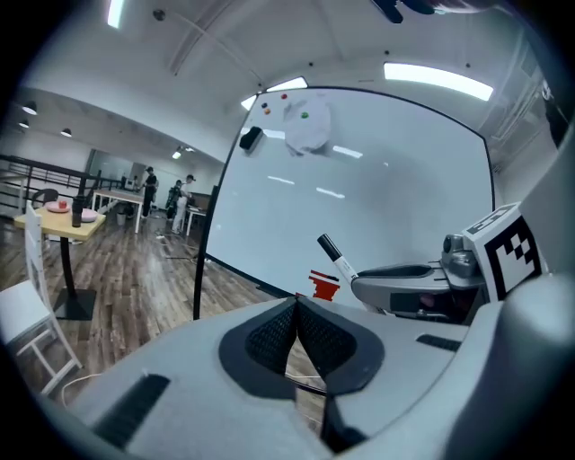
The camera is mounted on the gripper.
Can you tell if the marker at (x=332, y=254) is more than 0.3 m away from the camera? no
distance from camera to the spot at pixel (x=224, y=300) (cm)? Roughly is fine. approx. 143 cm
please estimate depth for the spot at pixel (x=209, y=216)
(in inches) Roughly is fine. approx. 22 in
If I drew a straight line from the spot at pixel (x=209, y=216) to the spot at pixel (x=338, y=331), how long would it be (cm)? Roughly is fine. approx. 66 cm
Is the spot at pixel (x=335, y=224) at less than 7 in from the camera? no
